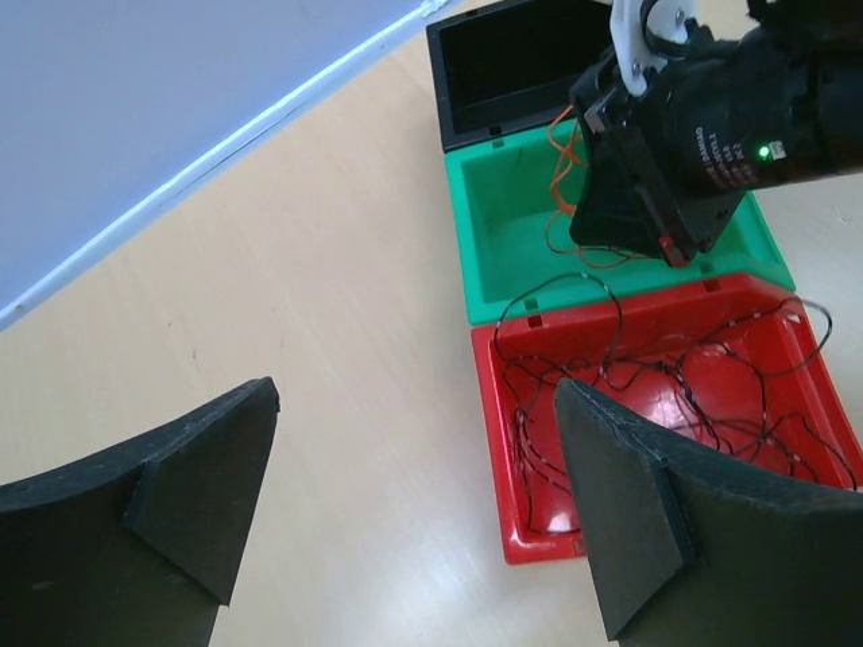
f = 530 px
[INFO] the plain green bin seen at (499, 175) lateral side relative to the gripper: Right
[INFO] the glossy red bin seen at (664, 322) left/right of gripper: Right
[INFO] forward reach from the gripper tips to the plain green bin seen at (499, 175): 20.8 cm
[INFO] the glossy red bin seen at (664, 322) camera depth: 27.4 cm
